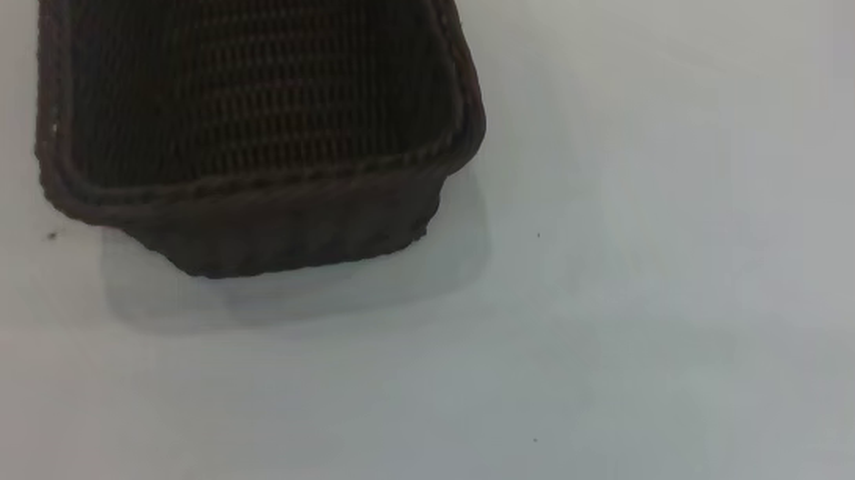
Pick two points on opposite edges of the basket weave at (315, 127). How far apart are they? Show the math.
Actual span: about 19.5 cm
Endpoints: (38, 127), (483, 127)
Span in the image = 483 - 38 = 445 px
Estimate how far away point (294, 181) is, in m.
0.413
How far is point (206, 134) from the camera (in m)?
0.544
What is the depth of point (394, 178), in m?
0.421
